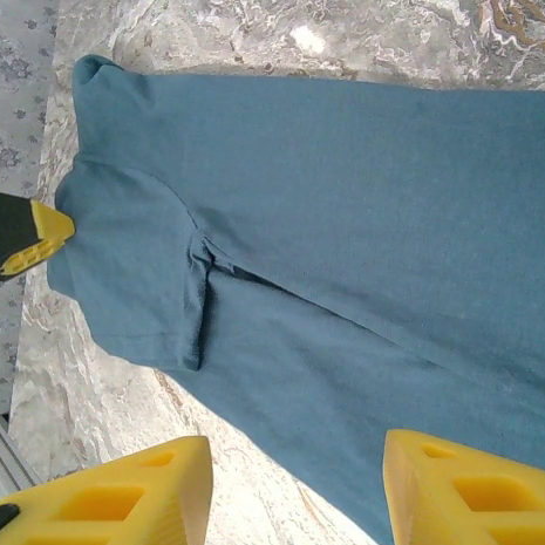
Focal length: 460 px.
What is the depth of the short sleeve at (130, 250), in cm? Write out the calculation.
Actual size ~ 15.2 cm
Edge pixels: (118, 356), (140, 172)
Apparent size = sqrt((140 - 118)**2 + (356 - 172)**2) = 185 px
Distance = focal length * actual size / apparent size = 460 * 15.2 / 185 = 37.8 cm
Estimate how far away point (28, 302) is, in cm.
57.6
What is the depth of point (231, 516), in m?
0.30
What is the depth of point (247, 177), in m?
0.30
